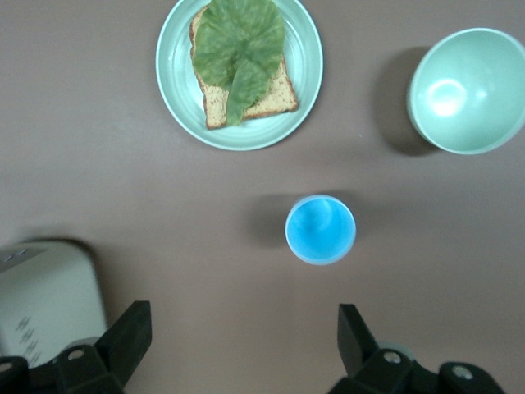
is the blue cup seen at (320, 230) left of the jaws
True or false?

false

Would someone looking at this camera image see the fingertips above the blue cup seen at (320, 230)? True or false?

false

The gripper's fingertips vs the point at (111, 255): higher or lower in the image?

lower

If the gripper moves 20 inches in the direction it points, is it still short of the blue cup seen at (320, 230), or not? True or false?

false

